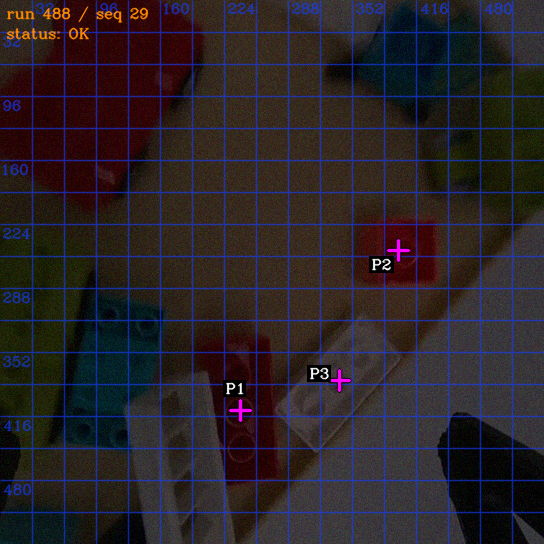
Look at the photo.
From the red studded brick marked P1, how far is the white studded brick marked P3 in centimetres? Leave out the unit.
5.4
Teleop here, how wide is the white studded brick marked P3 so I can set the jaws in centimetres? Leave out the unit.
3.5
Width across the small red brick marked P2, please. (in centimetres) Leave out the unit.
3.9
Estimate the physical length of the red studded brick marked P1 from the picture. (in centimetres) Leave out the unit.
6.7
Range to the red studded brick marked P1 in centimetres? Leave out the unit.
19.8
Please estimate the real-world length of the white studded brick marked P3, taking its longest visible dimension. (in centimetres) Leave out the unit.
6.5
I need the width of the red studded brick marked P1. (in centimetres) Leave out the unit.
2.7
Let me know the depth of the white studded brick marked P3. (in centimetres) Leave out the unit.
21.8
